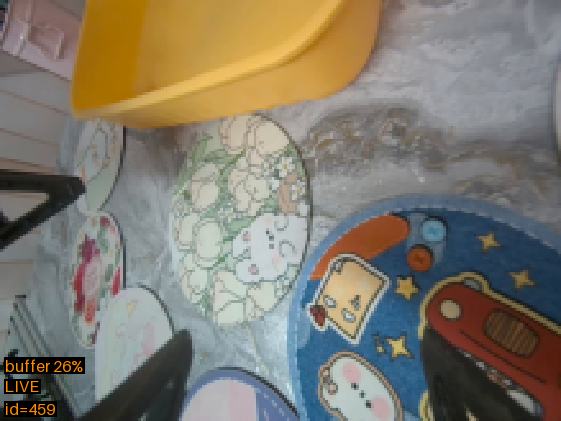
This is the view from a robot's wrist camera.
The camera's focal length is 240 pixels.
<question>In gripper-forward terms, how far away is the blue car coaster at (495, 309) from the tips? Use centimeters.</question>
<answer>2.5 cm</answer>
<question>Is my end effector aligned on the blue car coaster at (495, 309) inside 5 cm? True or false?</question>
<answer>false</answer>
